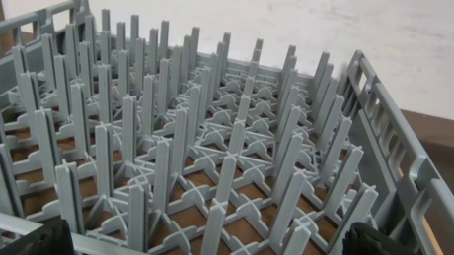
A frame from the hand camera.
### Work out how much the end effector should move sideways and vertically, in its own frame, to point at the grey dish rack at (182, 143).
2.8 cm left, 8.7 cm down

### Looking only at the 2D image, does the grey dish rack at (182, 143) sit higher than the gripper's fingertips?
yes

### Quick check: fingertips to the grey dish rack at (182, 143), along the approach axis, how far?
roughly 21.1 cm

